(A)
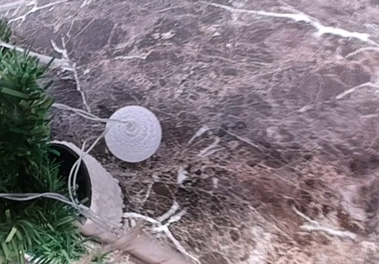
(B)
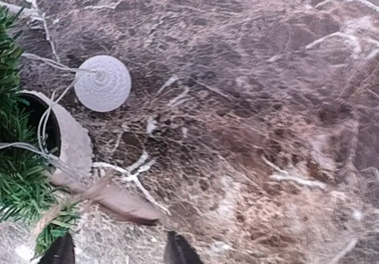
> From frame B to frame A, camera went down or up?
up
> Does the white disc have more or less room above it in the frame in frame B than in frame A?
less
